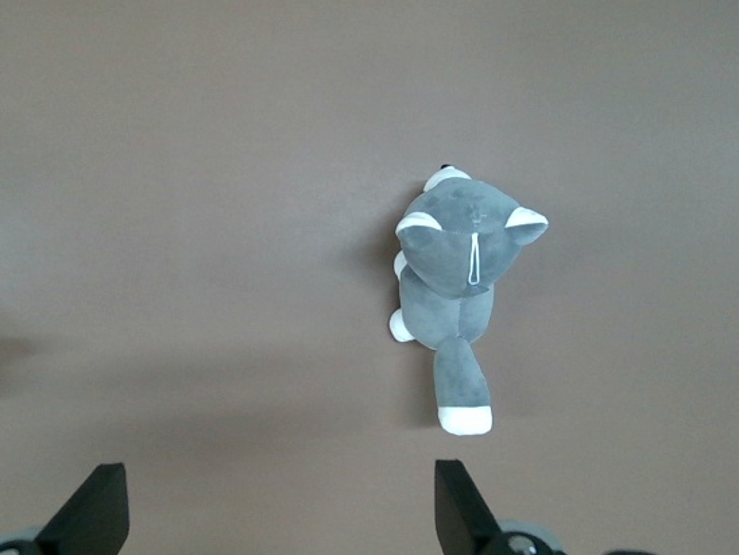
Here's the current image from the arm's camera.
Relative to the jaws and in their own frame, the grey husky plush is 149 mm right, 67 mm up and 320 mm forward.
